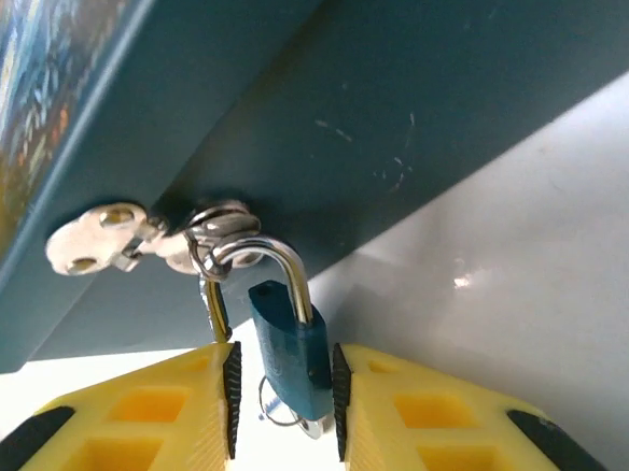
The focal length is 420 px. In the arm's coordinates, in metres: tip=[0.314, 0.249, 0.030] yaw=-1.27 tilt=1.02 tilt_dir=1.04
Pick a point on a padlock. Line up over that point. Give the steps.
Padlock: at (290, 347)
Spot straight below the gripper: (288, 364)
Offset right in the picture ≈ 0.005 m
Offset up in the picture ≈ 0.004 m
Picture right, in the arm's axes = (cos(yaw), sin(yaw)) = (cos(-1.27), sin(-1.27)) = (0.296, -0.955)
Picture up, in the arm's axes = (-sin(yaw), cos(yaw)) = (0.955, 0.296)
Move = offset right × picture right + offset up × picture up = 0.005 × (0.296, -0.955) + 0.004 × (0.955, 0.296) = (0.005, -0.004) m
New position = tip + move = (0.314, 0.249) + (0.005, -0.004) = (0.319, 0.245) m
Distance to move = √(0.005² + (-0.004)²) = 0.006 m
Lined up already (within 0.02 m)? 0.006 < 0.02, so yes
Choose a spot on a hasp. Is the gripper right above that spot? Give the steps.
Hasp: at (211, 226)
Spot straight below the gripper: (288, 364)
Offset right in the picture ≈ 0.013 m, after correcting for the viewing angle (in raw pixels, the point is left of the landing spot)
Offset up in the picture ≈ 0.025 m
Picture right, in the arm's axes = (cos(yaw), sin(yaw)) = (cos(-1.27), sin(-1.27)) = (0.296, -0.955)
Picture up, in the arm's axes = (-sin(yaw), cos(yaw)) = (0.955, 0.296)
Move = offset right × picture right + offset up × picture up = 0.013 × (0.296, -0.955) + 0.025 × (0.955, 0.296) = (0.028, -0.005) m
New position = tip + move = (0.314, 0.249) + (0.028, -0.005) = (0.342, 0.244) m
Distance to move = √(0.028² + (-0.005)²) = 0.028 m
Lined up (within 0.02 m)? 0.028 ≥ 0.02, so no
